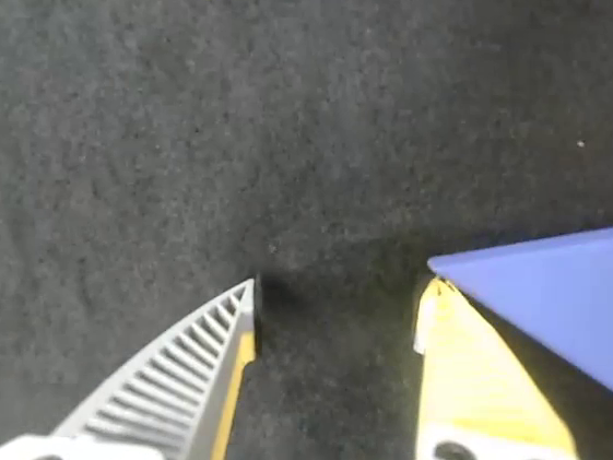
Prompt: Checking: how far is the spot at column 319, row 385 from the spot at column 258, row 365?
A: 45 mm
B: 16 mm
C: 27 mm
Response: B

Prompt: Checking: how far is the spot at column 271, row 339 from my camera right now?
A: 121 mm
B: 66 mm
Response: A

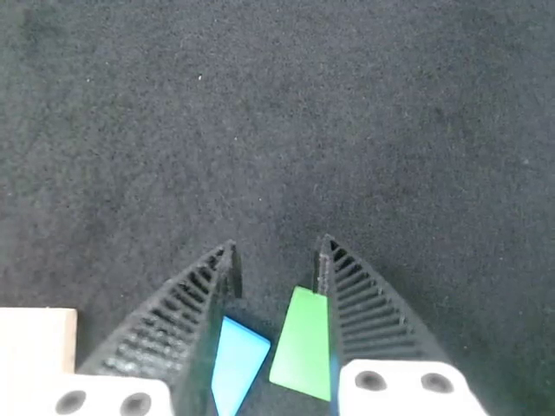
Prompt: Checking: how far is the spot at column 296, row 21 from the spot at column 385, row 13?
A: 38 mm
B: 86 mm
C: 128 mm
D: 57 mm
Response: A

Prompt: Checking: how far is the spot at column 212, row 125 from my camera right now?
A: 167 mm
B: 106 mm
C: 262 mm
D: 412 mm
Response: A

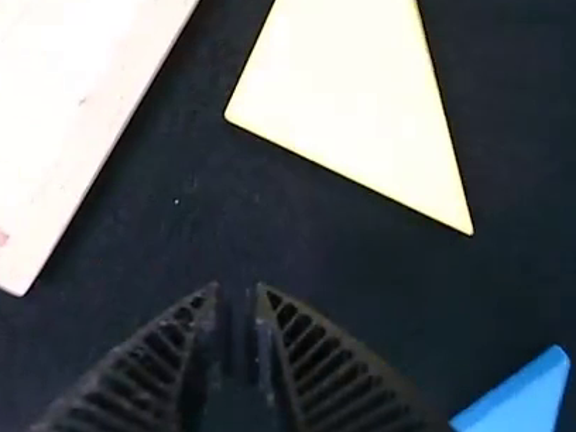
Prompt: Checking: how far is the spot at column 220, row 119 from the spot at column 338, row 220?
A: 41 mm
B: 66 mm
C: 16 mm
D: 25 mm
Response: A

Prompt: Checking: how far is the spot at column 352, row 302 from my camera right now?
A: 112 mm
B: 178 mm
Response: B

